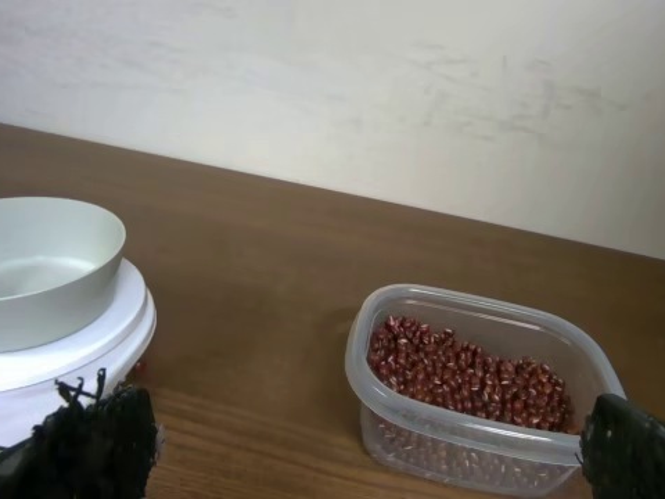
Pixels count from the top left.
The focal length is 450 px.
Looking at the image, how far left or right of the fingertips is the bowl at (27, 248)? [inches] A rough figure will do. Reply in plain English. For the fingers to line up with the bowl at (27, 248), the hand should shift 10 inches to the left.
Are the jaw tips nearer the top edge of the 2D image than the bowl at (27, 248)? No.
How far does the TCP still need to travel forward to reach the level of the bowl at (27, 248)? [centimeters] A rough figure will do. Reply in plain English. The forward distance from the fingertips along the gripper's pointing direction to the bowl at (27, 248) is 21 centimeters.
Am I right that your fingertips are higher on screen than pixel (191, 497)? Yes.
